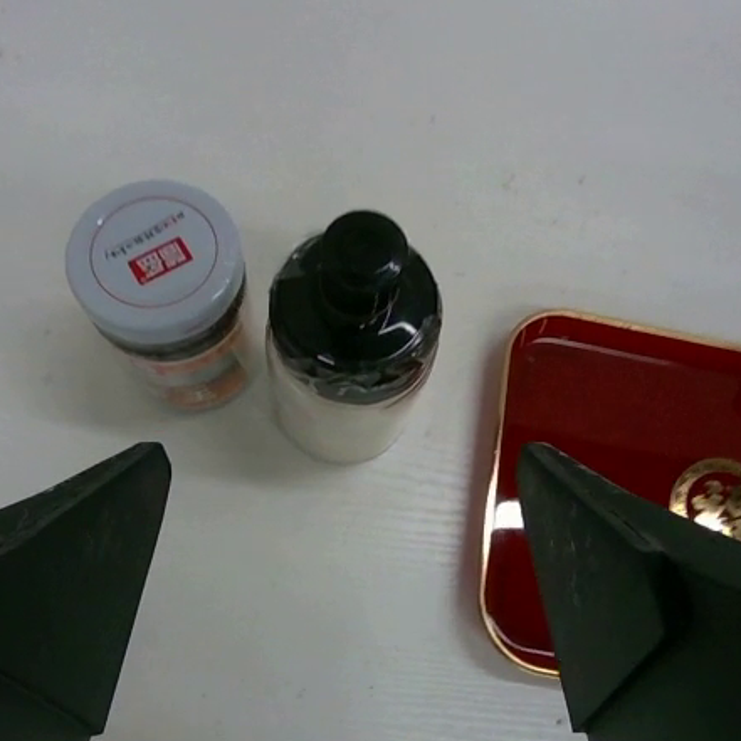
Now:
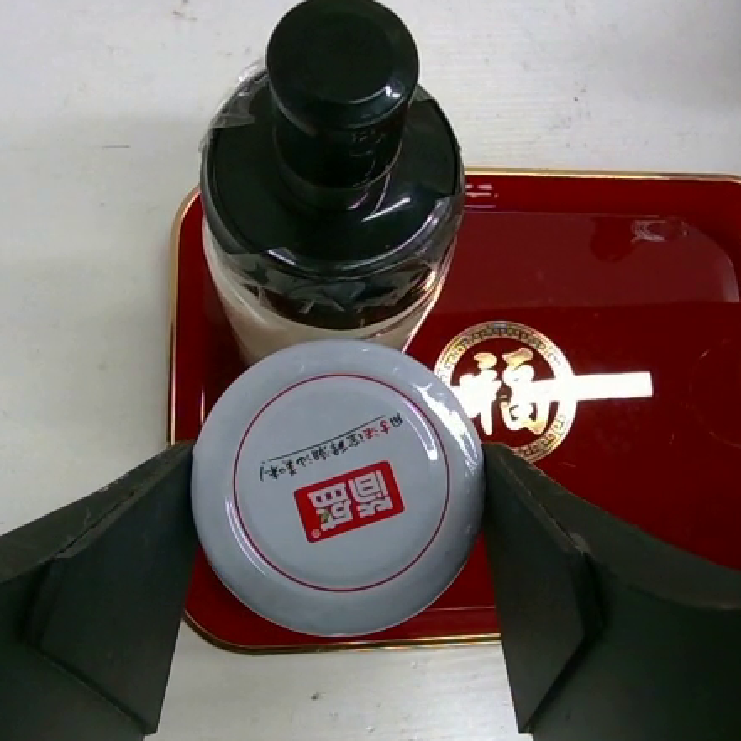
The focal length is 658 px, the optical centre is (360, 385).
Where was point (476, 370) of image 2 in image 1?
[706, 493]
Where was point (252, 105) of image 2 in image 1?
moved
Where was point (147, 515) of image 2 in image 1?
on the gripper
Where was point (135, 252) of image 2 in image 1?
[459, 354]
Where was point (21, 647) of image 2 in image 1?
on the gripper
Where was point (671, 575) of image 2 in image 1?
on the gripper
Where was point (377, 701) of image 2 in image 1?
hidden
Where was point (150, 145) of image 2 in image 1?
[477, 277]
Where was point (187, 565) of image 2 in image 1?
on the gripper
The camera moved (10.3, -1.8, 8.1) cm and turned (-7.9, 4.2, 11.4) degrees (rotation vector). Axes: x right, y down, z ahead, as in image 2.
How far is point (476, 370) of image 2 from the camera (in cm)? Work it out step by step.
In image 1: (706, 493)
Lens distortion: small
Without the rotation = (706, 493) rotated by (7.9, -4.2, -11.4) degrees = (650, 337)
Shift in x = 650 − 476 = 174 px
Pixels from centre = 650 − 360 = 290 px
Depth = (focal length × move right − pixels from centre × move ahead) ÷ shift = (658 × 10.3 − 290 × 8.1) ÷ 174 = (6777.4 − 2349) ÷ 174 = 4428.4 ÷ 174 = 25.5 cm
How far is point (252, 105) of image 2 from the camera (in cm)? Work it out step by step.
In image 1: it moved, so can't triangulate
Estimated depth ≈ 13.8 cm
